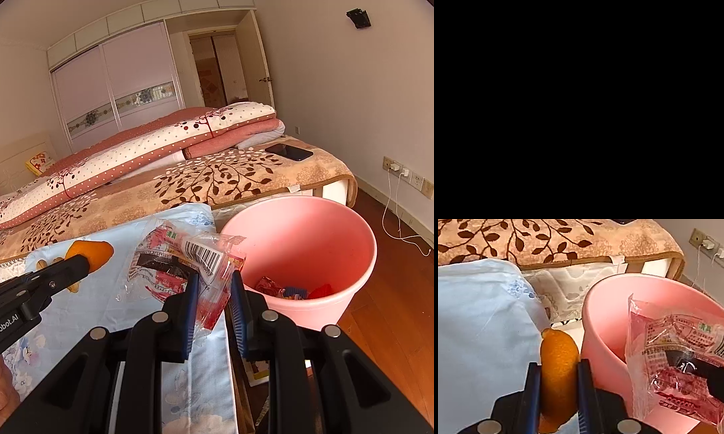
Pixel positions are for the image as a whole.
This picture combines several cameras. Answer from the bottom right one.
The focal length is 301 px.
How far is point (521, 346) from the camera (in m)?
0.309
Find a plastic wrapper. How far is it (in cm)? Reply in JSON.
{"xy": [683, 362], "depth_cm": 15.4}
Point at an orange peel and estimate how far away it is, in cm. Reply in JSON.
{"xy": [558, 371], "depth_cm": 10.9}
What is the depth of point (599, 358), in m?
0.292
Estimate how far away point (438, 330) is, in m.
0.307
